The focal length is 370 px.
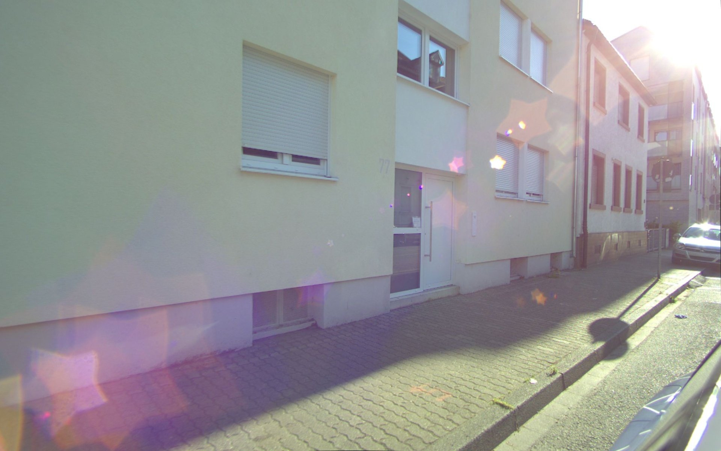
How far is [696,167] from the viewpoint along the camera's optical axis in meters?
30.5

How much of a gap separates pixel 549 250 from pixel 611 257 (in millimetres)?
5239

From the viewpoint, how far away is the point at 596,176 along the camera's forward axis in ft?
41.0

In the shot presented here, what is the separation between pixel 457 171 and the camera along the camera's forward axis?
697cm

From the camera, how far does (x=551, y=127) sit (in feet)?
31.2

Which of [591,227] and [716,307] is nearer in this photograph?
[716,307]

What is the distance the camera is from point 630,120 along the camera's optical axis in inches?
586

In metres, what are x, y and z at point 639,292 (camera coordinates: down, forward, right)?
(1.36, 7.37, 5.62)

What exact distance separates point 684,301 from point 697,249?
786 centimetres

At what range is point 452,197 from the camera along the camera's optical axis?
23.0 feet

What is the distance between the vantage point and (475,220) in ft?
23.2

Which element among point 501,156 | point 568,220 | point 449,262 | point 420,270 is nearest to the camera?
point 420,270

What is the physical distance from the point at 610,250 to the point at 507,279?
291 inches

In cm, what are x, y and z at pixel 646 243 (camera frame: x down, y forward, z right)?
(98, 1705, 1331)

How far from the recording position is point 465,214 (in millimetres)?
7006

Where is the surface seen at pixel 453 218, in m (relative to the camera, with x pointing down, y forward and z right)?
(-0.04, 7.07, 1.86)

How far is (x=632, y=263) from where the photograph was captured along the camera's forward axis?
12380 millimetres

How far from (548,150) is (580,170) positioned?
2.03m

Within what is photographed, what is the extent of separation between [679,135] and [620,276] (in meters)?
35.3

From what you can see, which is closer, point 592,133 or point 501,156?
point 501,156

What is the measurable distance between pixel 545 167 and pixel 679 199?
95.6ft

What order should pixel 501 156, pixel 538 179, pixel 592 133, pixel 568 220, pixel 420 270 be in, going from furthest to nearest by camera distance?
pixel 592 133
pixel 568 220
pixel 538 179
pixel 501 156
pixel 420 270
